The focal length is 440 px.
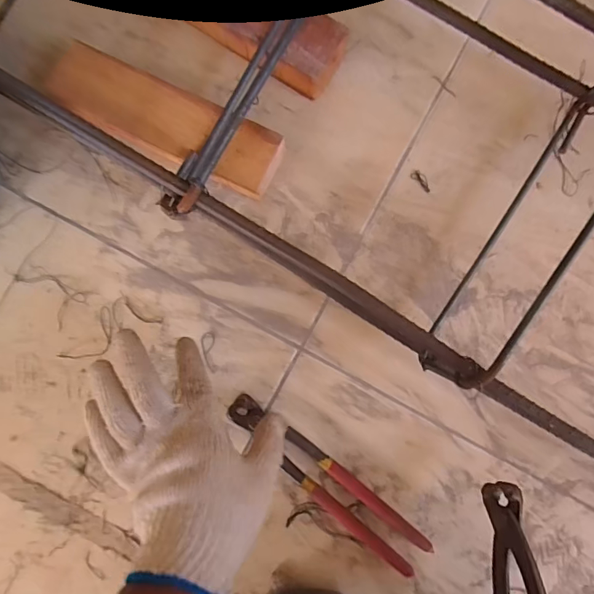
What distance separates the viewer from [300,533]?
423 mm

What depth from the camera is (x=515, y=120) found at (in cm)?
44.5

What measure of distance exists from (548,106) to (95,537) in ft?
2.007

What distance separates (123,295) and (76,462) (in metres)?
0.158

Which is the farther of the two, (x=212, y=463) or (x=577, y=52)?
(x=577, y=52)

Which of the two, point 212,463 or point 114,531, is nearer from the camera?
point 212,463

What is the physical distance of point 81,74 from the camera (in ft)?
1.366

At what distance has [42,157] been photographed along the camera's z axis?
449 mm

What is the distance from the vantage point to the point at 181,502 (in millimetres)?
309

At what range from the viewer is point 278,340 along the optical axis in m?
0.434

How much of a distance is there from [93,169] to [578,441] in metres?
0.490

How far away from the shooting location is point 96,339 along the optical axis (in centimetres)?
43.6

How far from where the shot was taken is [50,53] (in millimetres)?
451

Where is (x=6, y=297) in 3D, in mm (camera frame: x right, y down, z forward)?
(-288, 0, 441)

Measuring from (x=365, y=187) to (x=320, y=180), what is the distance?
45 mm

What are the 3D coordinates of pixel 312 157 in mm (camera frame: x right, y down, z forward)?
(16, -141, 449)

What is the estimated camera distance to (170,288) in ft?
1.444

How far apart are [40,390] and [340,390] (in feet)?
0.960

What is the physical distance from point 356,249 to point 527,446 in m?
0.251

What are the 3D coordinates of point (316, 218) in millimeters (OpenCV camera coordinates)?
(20, -78, 443)

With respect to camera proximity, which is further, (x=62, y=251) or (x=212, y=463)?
(x=62, y=251)
